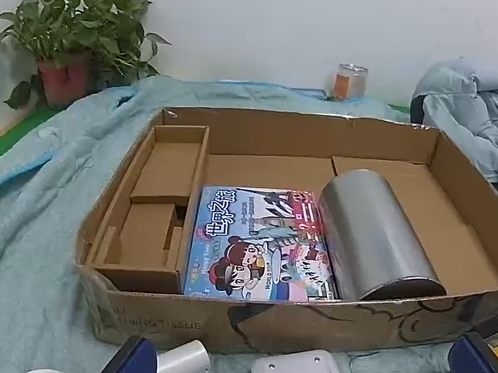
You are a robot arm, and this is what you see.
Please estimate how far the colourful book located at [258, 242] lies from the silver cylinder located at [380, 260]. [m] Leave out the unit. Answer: 0.122
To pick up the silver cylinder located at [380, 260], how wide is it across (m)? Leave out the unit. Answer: 0.078
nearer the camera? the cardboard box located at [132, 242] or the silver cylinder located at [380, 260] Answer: silver cylinder
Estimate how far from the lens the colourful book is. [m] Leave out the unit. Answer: 0.337
